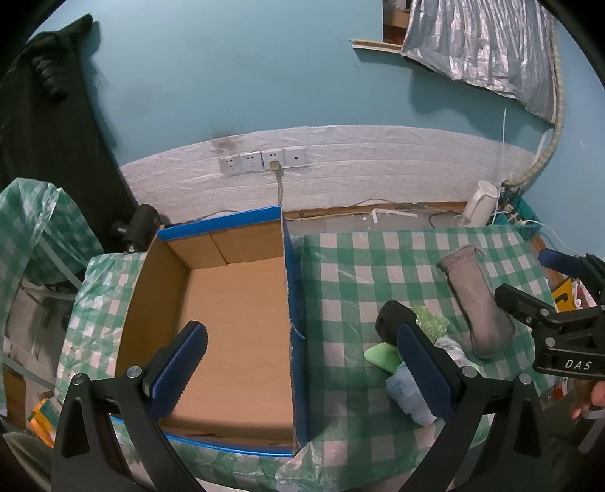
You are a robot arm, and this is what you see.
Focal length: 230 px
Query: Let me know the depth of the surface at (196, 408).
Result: Close to 252mm.
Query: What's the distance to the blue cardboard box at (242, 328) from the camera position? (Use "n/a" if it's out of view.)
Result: Maybe 331mm.
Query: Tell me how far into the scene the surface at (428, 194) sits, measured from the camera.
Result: Close to 938mm.
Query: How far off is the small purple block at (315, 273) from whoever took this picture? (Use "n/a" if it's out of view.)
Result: n/a
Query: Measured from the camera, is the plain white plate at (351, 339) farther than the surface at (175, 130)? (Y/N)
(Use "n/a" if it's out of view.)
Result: n/a
